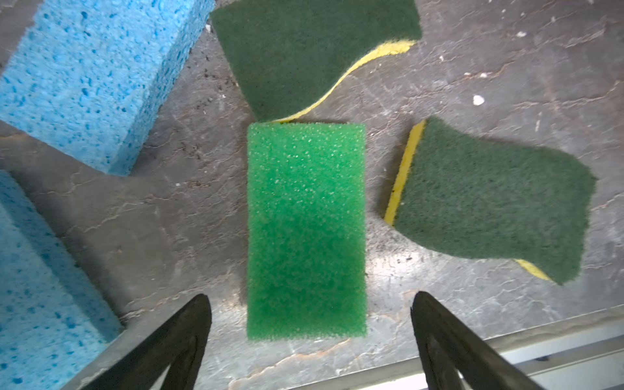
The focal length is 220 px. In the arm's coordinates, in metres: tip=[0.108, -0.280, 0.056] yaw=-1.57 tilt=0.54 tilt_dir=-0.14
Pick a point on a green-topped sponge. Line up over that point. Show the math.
Green-topped sponge: pixel (306, 286)
Where the gripper would land: (307, 287)
Offset right in the image ≈ -0.001 m
Offset up in the image ≈ 0.000 m
Image right, in the arm's axes = (cos(yaw), sin(yaw)) = (cos(-1.57), sin(-1.57)) = (0.001, -1.000)
Image up, in the arm's axes = (-sin(yaw), cos(yaw)) = (1.000, 0.001)
Move = offset right × image right + offset up × image up = -0.001 × (0.001, -1.000) + 0.000 × (1.000, 0.001) = (0.000, 0.001) m
New position = tip + move = (0.108, -0.280) + (0.000, 0.001) = (0.108, -0.279) m
Distance to move = √(0.000² + 0.001²) = 0.001 m
Lined up already (within 0.02 m)? 0.001 < 0.02, so yes
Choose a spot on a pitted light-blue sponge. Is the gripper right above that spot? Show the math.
Pitted light-blue sponge: pixel (96, 62)
Where the gripper would land: (307, 287)
Offset right in the image ≈ -0.120 m
Offset up in the image ≈ 0.119 m
Image right, in the arm's axes = (cos(yaw), sin(yaw)) = (cos(-1.57), sin(-1.57)) = (0.001, -1.000)
Image up, in the arm's axes = (-sin(yaw), cos(yaw)) = (1.000, 0.001)
Move = offset right × image right + offset up × image up = -0.120 × (0.001, -1.000) + 0.119 × (1.000, 0.001) = (0.119, 0.120) m
New position = tip + move = (0.108, -0.280) + (0.119, 0.120) = (0.227, -0.160) m
Distance to move = √(0.119² + 0.120²) = 0.169 m
Lined up (within 0.02 m)? 0.169 ≥ 0.02, so no
